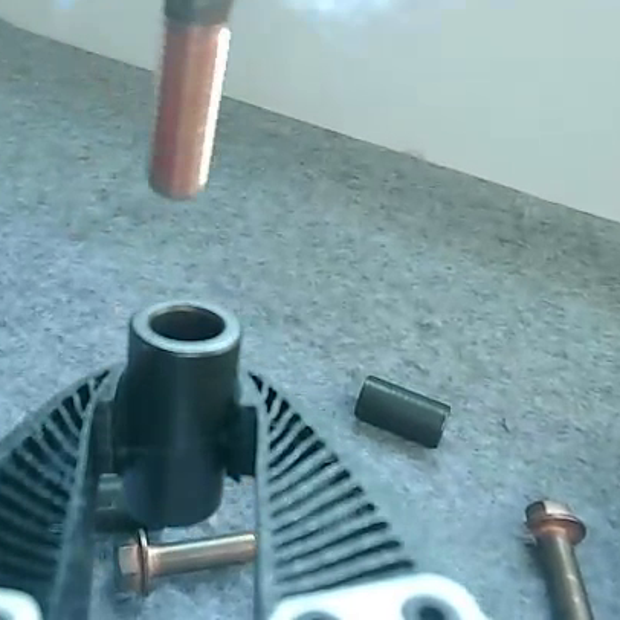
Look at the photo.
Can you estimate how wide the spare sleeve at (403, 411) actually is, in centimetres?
~1.9 centimetres

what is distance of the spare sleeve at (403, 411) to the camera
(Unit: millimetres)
~270 millimetres

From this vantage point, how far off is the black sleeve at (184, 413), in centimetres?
~11.6 centimetres

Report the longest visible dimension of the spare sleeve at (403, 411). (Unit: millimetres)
~34 millimetres

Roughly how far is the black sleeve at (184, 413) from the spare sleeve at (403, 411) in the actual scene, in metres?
~0.177 metres

